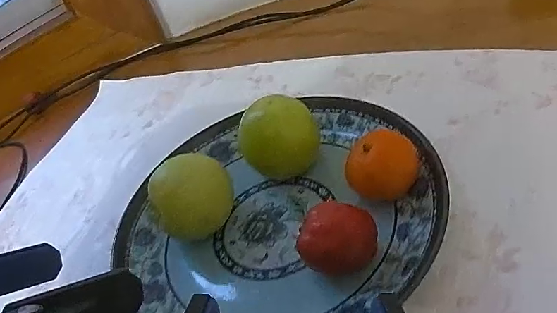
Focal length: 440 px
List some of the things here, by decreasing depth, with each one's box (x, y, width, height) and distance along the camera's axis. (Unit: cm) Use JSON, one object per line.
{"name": "green apple", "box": [238, 94, 82, 86], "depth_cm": 22.2}
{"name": "green apple", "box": [147, 153, 87, 87], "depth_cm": 20.5}
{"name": "orange fruit", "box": [345, 128, 75, 72], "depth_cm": 19.4}
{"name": "red apple", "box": [296, 201, 81, 75], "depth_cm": 17.5}

